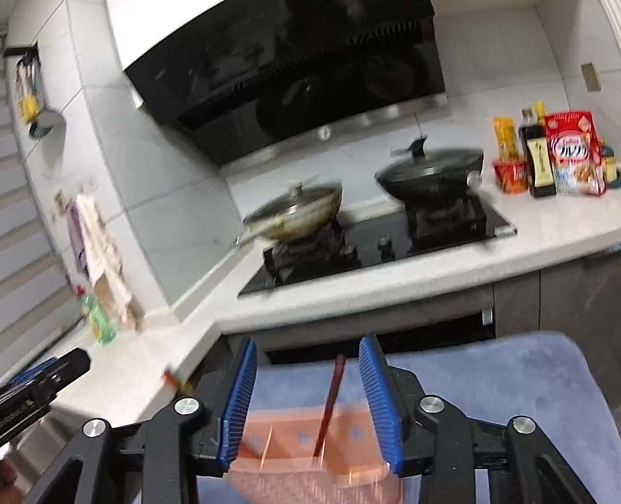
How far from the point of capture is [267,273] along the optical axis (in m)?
0.964

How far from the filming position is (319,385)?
0.522m

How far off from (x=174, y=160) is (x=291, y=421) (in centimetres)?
96.3

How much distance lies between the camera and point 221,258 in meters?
1.132

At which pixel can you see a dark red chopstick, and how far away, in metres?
(331, 405), 0.275 metres

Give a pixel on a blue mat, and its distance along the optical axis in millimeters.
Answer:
(510, 384), 364 millimeters

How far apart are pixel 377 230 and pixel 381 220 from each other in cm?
9.9

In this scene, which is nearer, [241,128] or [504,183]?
[504,183]

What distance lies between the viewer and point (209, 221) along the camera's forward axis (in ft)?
3.664

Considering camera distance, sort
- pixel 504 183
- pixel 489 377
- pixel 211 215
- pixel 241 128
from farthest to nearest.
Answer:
pixel 211 215 > pixel 241 128 > pixel 504 183 > pixel 489 377

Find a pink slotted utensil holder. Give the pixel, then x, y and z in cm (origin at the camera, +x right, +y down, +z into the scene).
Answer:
(319, 492), at (1.0, 23.5, 24.6)

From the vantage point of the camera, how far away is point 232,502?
329 millimetres

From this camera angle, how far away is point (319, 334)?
74.2 centimetres

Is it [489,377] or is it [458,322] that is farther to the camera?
[458,322]

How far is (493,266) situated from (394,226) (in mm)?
417

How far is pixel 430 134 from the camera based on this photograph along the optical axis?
1.035 meters

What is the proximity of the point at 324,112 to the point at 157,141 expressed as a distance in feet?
1.854

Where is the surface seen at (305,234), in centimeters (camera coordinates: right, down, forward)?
(-1.5, -5.1, 90.4)

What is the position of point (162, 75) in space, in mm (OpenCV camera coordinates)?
(-442, -540, 778)

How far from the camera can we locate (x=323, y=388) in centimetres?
51.3
